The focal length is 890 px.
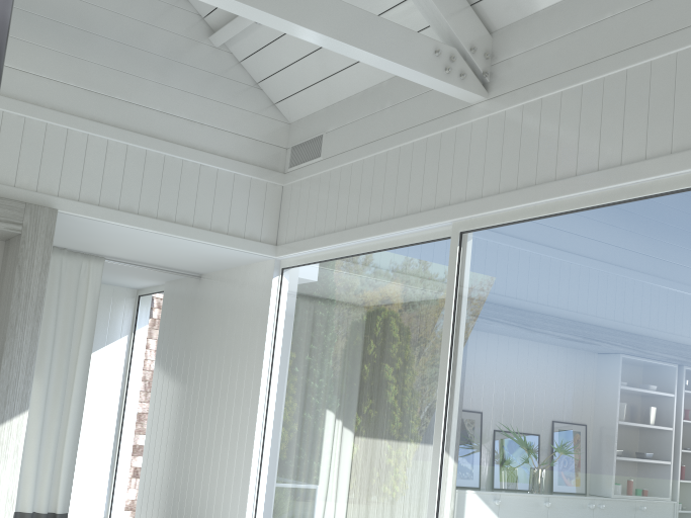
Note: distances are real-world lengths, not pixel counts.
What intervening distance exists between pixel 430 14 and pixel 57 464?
4.57 meters

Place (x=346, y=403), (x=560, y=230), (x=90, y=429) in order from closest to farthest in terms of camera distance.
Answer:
(x=560, y=230) < (x=346, y=403) < (x=90, y=429)

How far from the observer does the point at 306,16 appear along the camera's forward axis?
4.38m

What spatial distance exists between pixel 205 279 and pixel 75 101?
2197 mm

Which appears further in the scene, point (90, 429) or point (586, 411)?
point (90, 429)

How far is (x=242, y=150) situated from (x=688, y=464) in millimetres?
4194

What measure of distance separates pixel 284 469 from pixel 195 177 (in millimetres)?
2181

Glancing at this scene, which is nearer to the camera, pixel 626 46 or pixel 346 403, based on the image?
pixel 626 46

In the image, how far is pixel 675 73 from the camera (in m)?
3.93

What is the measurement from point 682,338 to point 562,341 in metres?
0.67

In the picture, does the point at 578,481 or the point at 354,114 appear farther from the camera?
the point at 354,114

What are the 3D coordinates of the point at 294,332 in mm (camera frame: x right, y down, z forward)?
(-366, 534, 6468)

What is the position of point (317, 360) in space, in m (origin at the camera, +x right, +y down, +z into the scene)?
(-0.19, 0.70, 6.14)

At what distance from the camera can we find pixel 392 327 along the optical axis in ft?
18.0

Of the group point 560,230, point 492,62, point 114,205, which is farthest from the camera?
point 114,205

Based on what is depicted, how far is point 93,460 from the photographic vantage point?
352 inches

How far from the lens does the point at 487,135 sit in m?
4.94

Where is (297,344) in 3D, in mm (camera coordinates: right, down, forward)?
(-341, 616, 6399)

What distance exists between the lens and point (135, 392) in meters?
9.25

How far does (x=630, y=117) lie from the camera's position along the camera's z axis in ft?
13.4

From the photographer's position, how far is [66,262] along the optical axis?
726cm

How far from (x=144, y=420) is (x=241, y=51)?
182 inches

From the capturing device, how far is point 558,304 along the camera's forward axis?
428cm
